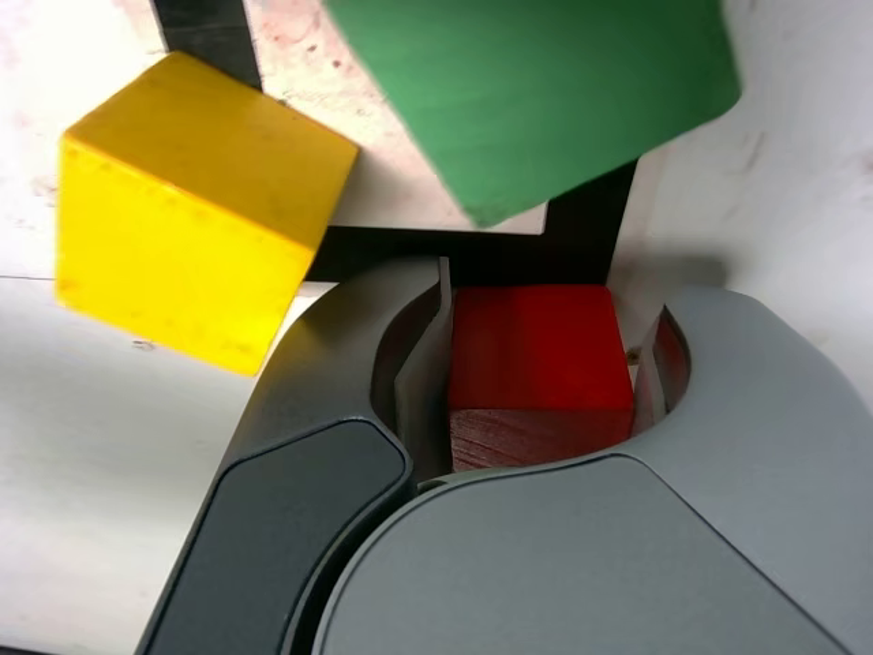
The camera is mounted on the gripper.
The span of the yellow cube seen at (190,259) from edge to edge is 40 mm.
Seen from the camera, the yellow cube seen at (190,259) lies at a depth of 88 mm.
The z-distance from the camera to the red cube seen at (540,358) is 113 mm.
